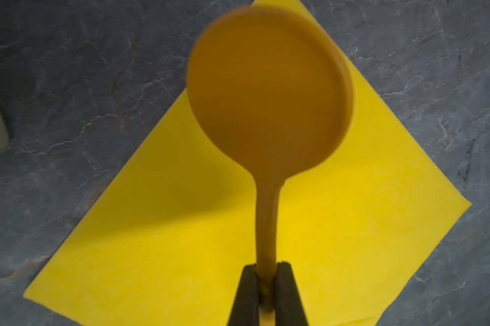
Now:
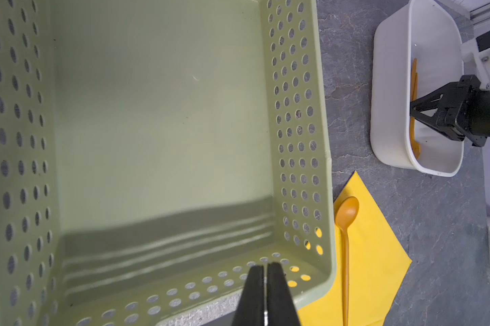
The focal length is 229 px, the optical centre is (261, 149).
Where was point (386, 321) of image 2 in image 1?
[386, 310]
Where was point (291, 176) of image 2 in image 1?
out of view
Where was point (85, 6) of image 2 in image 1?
out of view
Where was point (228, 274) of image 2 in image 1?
out of view
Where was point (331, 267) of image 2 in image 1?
out of view
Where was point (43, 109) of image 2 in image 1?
out of view
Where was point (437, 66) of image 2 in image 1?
out of view
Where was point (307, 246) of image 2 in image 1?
out of view
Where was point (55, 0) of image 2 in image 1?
out of view
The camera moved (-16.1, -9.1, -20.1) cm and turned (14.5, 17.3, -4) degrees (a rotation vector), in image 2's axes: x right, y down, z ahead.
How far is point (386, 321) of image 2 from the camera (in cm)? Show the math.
In image 1: (386, 310)
Lens distortion: small, but non-square pixels can throw off triangulation
Depth by eye ≈ 35.9 cm
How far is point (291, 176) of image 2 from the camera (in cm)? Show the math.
In image 1: out of view, so can't triangulate
Depth by eye ≈ 24.1 cm
